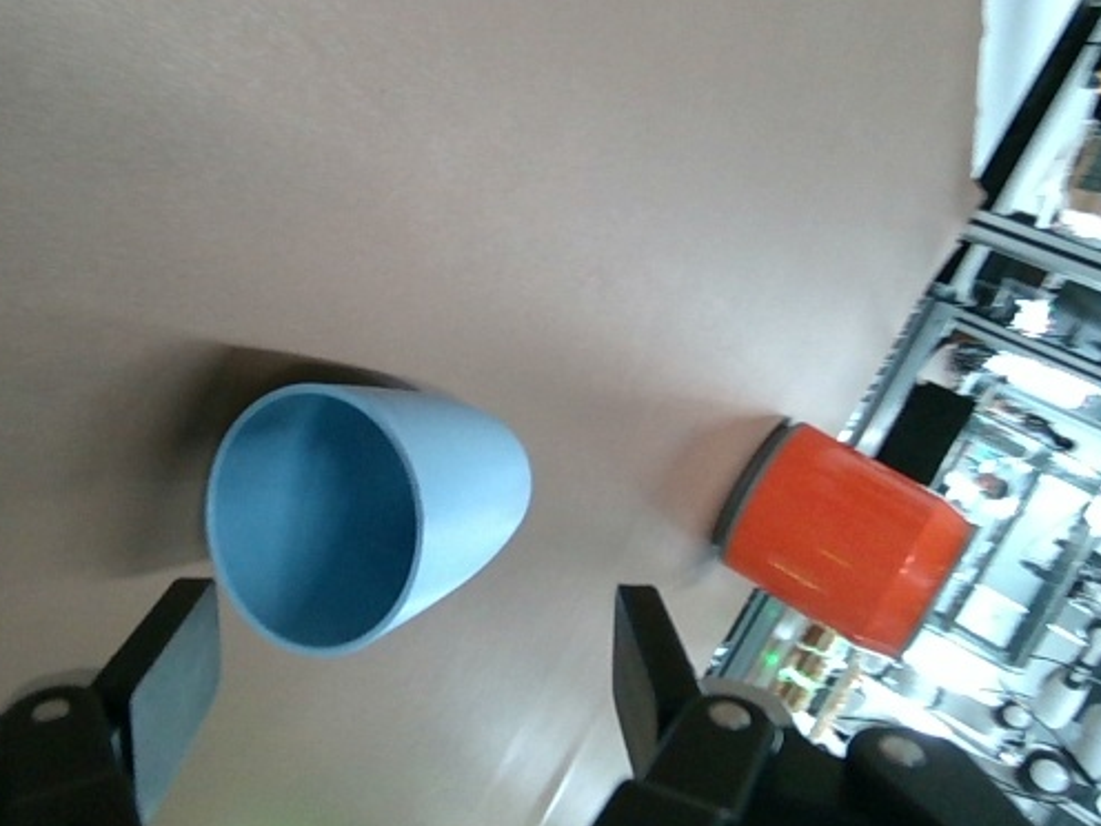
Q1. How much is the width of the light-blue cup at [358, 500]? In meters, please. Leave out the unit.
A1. 0.072

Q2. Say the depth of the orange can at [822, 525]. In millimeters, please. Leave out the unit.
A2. 853

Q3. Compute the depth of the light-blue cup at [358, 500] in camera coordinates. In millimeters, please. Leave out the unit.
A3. 297

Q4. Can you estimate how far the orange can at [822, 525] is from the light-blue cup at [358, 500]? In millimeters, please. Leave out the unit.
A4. 693

